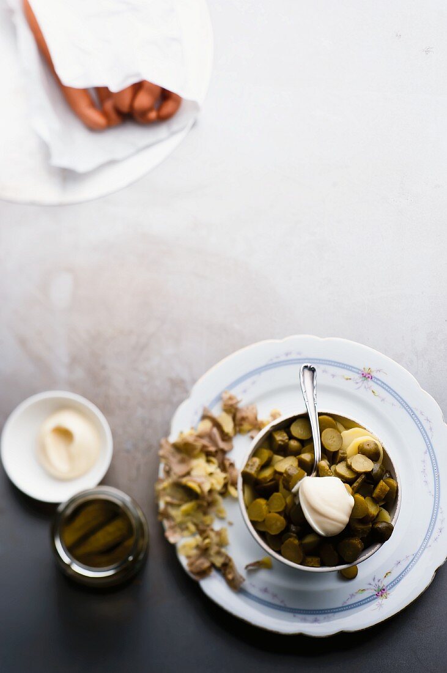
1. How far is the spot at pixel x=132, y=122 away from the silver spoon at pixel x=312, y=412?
0.336 meters
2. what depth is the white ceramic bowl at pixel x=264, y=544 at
0.811 meters
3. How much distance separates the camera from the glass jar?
0.870 meters
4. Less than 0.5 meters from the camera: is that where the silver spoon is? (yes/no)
no
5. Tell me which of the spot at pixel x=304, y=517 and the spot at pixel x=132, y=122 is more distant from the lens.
the spot at pixel x=132, y=122
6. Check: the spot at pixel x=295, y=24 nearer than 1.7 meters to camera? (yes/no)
yes
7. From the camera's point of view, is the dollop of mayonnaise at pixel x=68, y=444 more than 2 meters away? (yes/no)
no
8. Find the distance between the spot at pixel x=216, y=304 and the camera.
0.929 meters
